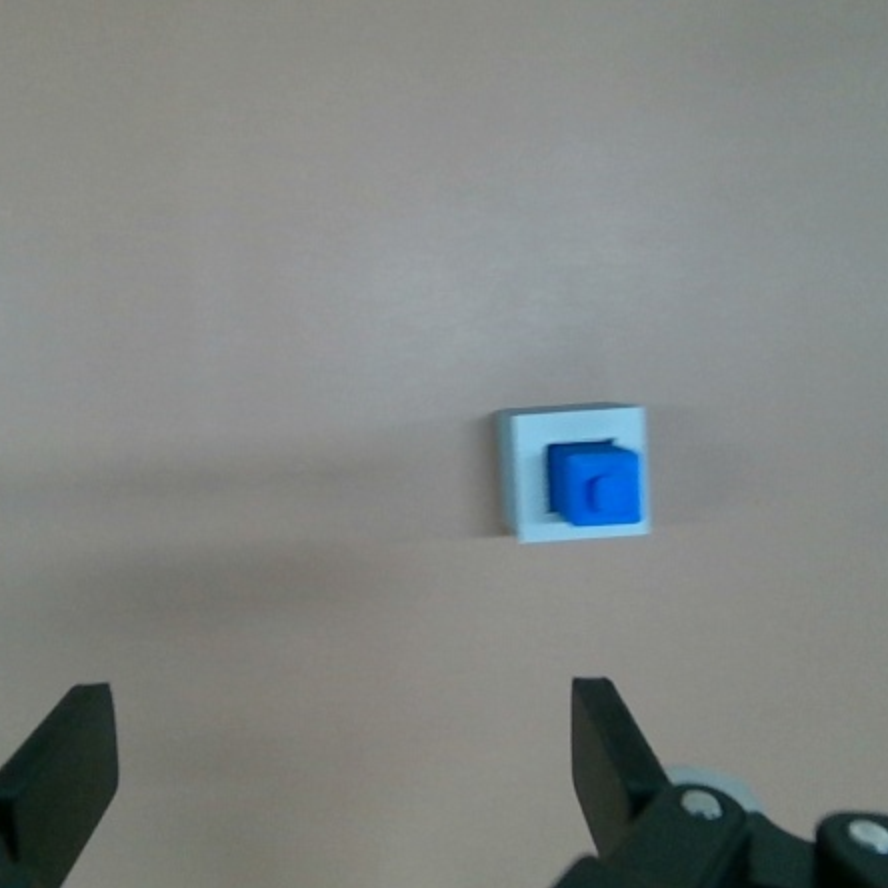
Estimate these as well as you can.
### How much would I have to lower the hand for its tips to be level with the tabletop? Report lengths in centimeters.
about 45.9 centimeters

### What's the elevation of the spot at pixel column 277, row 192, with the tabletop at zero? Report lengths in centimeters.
about 0.0 centimeters

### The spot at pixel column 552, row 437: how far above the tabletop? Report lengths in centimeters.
about 7.7 centimeters

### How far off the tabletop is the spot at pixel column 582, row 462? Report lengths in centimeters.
about 13.2 centimeters

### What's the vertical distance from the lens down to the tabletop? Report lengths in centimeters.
about 61.1 centimeters

